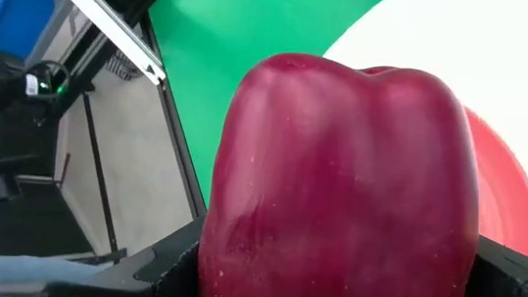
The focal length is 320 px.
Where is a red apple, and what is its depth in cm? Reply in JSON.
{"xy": [339, 237], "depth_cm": 5.9}
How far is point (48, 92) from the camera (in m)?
0.471
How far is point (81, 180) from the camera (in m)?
2.016
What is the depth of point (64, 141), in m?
2.194
